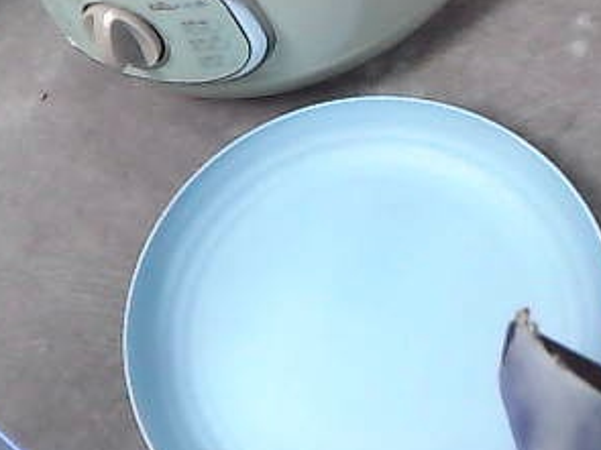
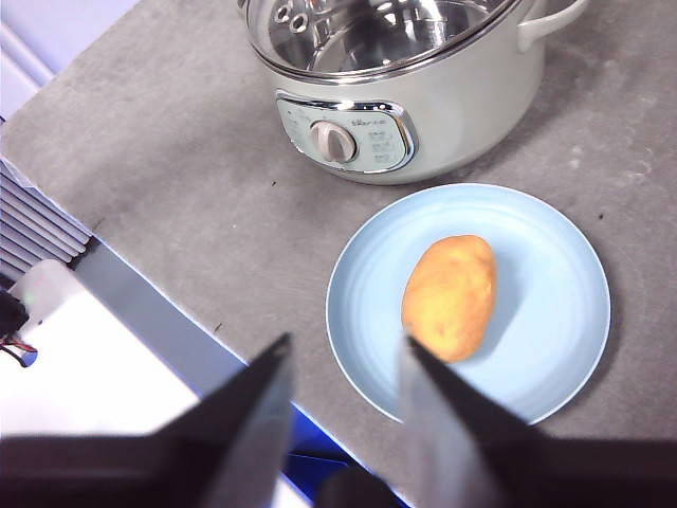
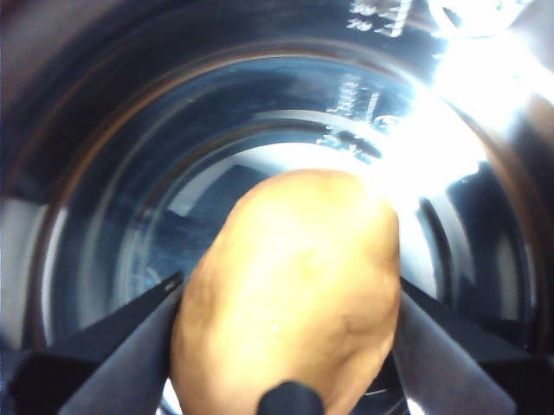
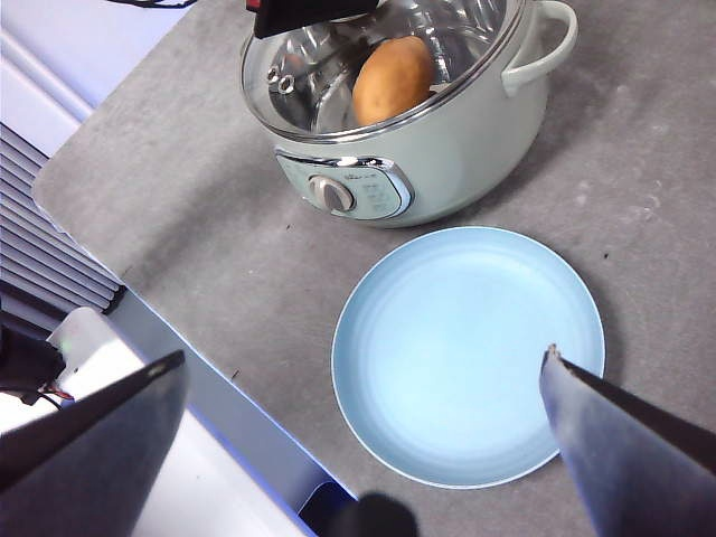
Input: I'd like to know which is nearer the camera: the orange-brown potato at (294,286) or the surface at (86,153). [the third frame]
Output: The orange-brown potato at (294,286)
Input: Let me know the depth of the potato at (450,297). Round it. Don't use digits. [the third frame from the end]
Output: Thirty-one centimetres
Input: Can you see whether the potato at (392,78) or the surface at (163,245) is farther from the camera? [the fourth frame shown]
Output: The surface at (163,245)
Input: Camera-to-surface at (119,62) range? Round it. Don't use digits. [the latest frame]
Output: One hundred thirty-seven centimetres
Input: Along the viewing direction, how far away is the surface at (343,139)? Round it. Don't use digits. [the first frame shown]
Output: Forty-three centimetres
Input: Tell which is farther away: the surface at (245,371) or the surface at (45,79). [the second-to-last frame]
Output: The surface at (45,79)
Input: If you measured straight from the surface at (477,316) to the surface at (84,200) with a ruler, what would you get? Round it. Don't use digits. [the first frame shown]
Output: Twenty-one centimetres
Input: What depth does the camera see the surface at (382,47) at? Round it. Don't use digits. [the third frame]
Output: Twelve centimetres
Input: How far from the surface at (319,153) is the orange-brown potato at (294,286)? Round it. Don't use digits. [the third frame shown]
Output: Eight centimetres
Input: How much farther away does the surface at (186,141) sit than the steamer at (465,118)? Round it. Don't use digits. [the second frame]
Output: Twenty centimetres
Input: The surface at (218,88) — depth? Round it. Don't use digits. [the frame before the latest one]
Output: Fourteen centimetres
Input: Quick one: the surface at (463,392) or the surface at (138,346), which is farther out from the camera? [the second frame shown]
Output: The surface at (138,346)
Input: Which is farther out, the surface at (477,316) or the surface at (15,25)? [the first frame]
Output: The surface at (15,25)
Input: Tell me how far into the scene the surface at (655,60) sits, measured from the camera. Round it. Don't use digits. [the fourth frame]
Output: Forty-five centimetres
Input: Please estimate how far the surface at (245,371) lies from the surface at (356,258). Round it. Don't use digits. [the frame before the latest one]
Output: Three centimetres
